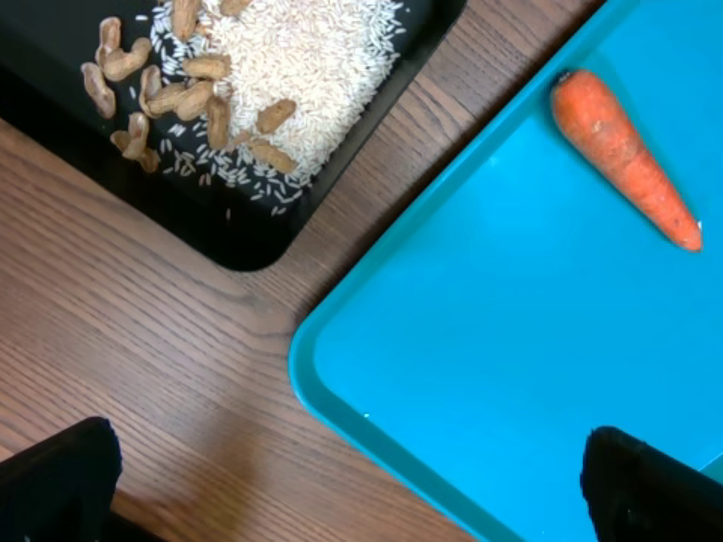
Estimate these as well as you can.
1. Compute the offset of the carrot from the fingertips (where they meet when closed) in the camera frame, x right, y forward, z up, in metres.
[0.120, 0.145, 0.108]
